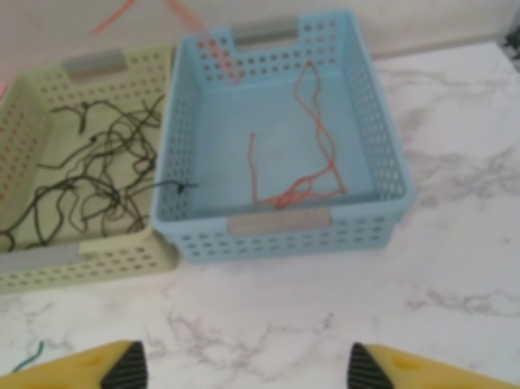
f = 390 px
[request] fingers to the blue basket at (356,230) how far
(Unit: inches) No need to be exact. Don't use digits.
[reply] ten inches
